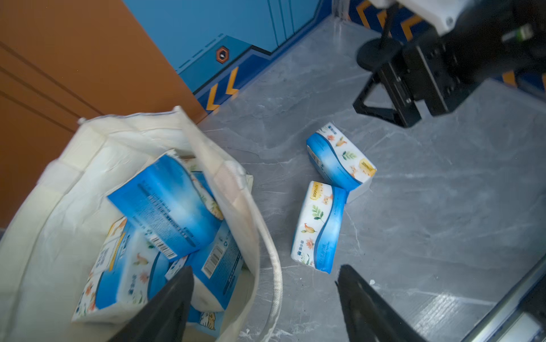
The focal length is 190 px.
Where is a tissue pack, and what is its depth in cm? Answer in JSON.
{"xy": [321, 214], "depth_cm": 33.0}
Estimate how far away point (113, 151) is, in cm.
28.9
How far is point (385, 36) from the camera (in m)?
0.509
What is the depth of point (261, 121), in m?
0.560
